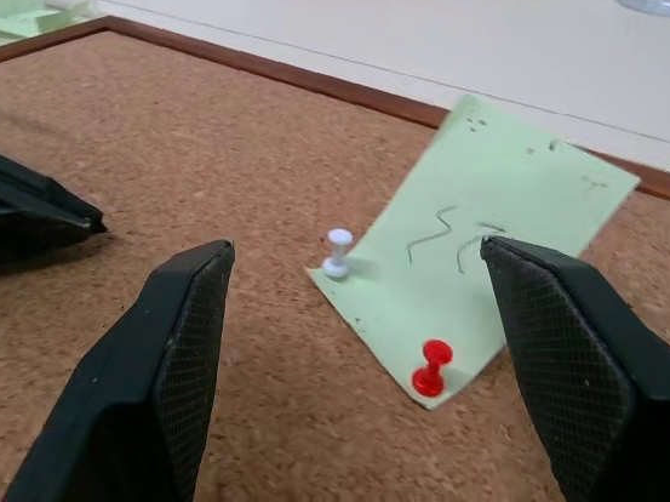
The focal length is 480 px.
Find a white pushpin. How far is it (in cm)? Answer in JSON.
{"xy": [339, 251], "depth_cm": 13.3}
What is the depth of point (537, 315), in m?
0.082
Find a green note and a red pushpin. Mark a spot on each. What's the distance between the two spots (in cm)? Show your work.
Green note: at (498, 224), depth ≈ 12.4 cm
Red pushpin: at (431, 369), depth ≈ 10.8 cm
Offset in the image plane ≈ 3.9 cm
Depth offset = 12.4 - 10.8 = 1.6 cm
Distance = sqrt(offset in the image plane^2 + depth offset^2) = sqrt(3.9^2 + 1.6^2) = 4.2 cm
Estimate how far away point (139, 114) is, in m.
0.216
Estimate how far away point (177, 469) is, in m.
0.065
